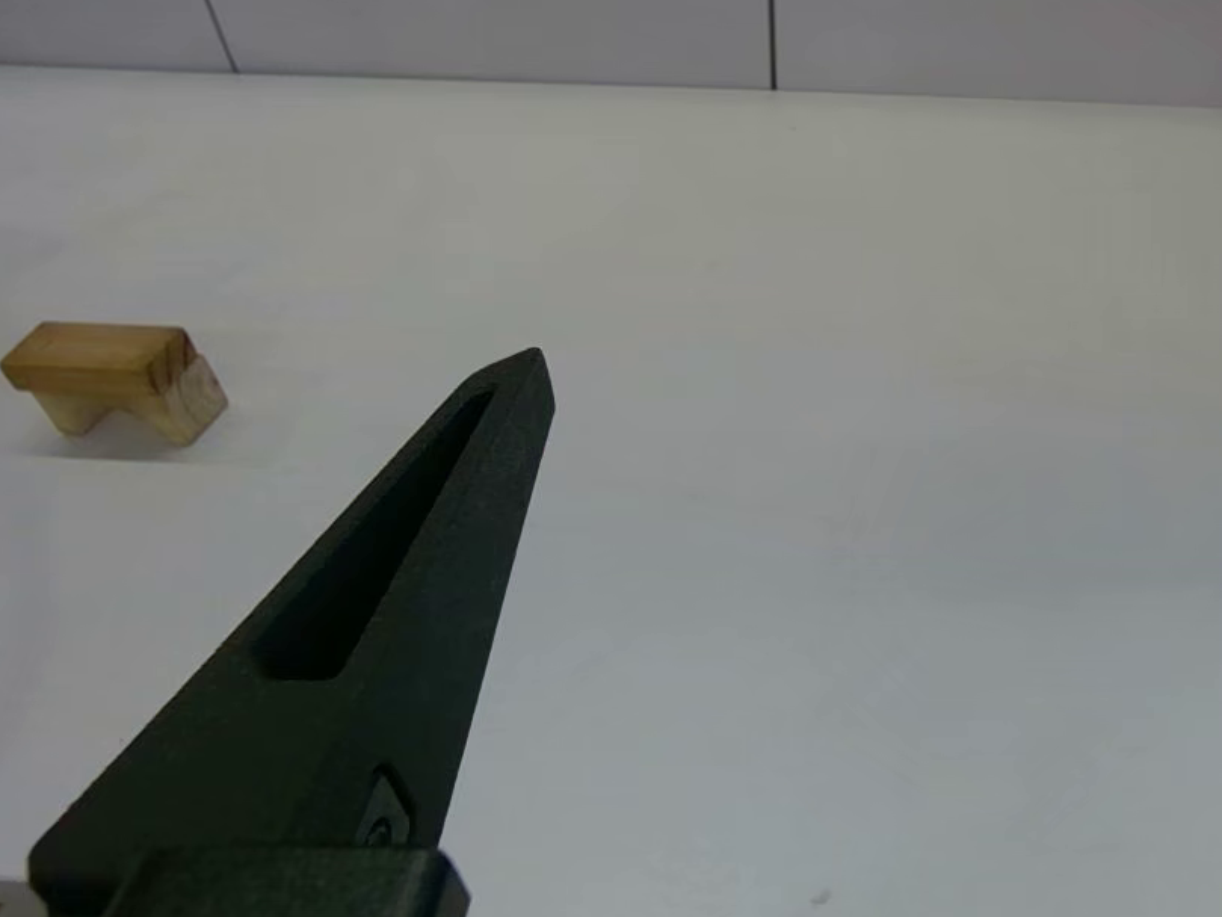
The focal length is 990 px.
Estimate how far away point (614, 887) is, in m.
0.27
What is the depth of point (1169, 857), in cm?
28.0
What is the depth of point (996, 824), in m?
0.29
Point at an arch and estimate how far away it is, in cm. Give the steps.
Location: (117, 378)
Edge pixels: (4, 375), (224, 390)
Size in pixels = √((224 − 4)² + (390 − 375)²) = 221 px
True size ≈ 8.4 cm
Depth = focal length × true size ÷ size in pixels = 990 × 8.4 ÷ 221 = 37.6 cm
